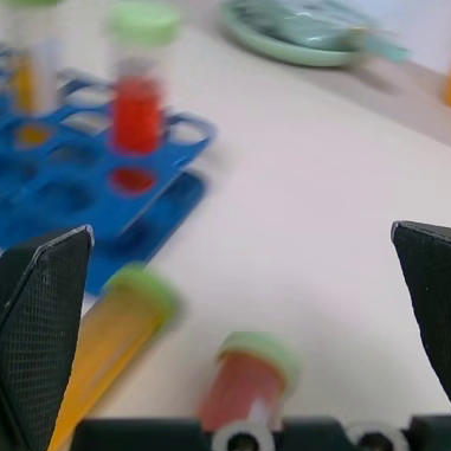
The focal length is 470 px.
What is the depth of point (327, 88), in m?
0.533
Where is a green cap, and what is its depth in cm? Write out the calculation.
Pixel: (149, 24)
Opposite edges: (109, 20), (179, 25)
Apparent size = √((179 − 109)² + (25 − 20)²) = 70 px
Physical size ≈ 3.5 cm
Depth = focal length × physical size / apparent size = 470 × 3.5 / 70 = 23.5 cm
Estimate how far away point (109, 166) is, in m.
0.263
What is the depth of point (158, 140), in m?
0.279
